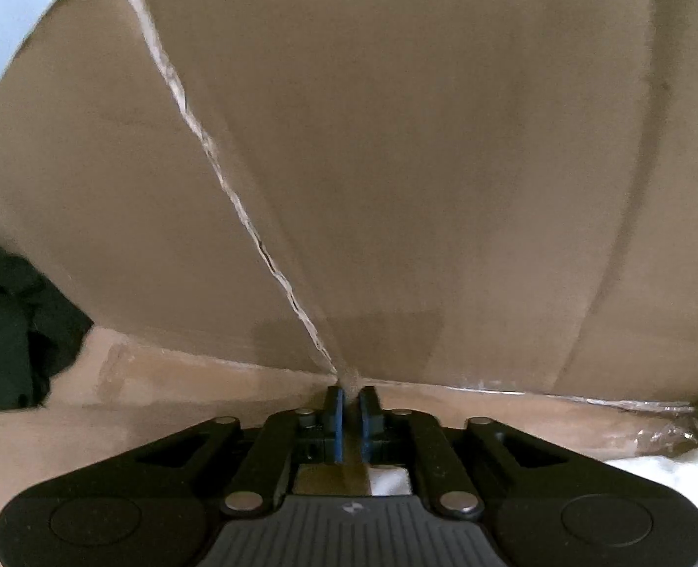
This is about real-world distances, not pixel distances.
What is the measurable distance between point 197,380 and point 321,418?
164 mm

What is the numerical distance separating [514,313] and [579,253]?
0.124 feet

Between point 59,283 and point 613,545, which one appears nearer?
point 613,545

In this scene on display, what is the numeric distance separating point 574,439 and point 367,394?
115 mm

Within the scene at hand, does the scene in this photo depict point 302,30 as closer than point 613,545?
No

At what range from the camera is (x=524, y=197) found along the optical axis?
0.281 ft

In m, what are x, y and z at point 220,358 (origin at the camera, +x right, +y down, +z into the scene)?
(-0.088, 0.050, 0.236)

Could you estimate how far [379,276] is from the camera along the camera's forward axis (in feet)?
0.426

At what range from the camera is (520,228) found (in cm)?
9.4

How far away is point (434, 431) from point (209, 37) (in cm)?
11.4

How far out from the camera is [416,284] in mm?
127

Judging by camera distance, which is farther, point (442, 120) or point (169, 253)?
point (169, 253)

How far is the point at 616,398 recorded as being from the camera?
145 millimetres

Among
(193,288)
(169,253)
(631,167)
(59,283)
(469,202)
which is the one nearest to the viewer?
(631,167)

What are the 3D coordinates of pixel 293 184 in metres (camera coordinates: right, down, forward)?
(-0.016, -0.029, 0.106)

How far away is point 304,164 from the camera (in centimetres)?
9.9

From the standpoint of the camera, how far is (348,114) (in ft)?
0.271

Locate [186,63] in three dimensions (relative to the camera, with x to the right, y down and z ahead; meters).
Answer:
(-0.043, -0.059, 0.078)

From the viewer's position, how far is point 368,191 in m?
0.101

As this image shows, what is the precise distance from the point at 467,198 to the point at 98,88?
12.1cm

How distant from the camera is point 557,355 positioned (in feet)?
0.445

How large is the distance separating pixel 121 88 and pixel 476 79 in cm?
10.1

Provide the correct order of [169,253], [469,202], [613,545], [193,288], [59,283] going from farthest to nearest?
1. [59,283]
2. [193,288]
3. [169,253]
4. [469,202]
5. [613,545]
